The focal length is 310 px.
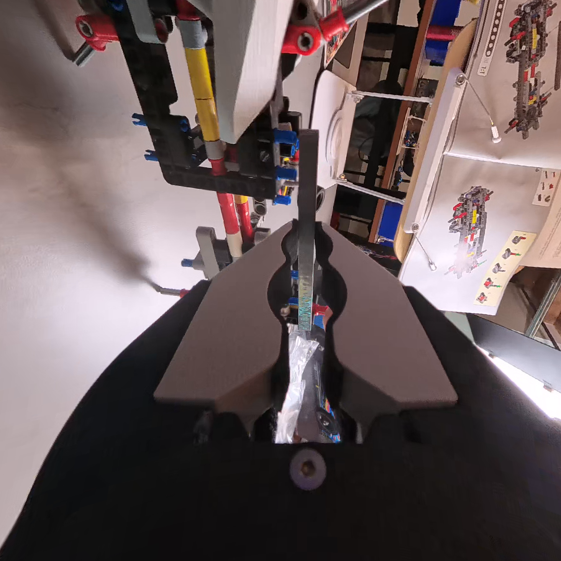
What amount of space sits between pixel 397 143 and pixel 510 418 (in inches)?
64.04

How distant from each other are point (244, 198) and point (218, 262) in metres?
0.04

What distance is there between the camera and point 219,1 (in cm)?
7.2

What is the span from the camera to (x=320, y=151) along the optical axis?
1.449ft

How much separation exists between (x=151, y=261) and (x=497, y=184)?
1.469 ft

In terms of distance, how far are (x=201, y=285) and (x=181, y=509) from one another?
0.06m

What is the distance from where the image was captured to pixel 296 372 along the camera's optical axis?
0.57m

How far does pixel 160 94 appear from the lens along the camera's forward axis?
121mm

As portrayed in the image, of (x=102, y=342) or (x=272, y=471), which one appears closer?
(x=272, y=471)

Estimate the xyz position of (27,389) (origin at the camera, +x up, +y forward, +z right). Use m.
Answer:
(-0.052, 0.171, -0.122)

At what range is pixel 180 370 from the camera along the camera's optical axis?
0.242 ft

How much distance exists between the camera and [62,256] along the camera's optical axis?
16.2cm

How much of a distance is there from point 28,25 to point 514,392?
19.4cm

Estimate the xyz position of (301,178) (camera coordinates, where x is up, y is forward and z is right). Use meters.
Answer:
(0.044, 0.128, 0.010)

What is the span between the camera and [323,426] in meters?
0.64

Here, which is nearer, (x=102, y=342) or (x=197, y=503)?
(x=197, y=503)

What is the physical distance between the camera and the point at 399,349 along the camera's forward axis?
2.91 inches

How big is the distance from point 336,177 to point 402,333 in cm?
50.0

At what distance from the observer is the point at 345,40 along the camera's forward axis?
400 mm

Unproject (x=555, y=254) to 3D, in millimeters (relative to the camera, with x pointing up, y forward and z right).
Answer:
(46, 471, 464)
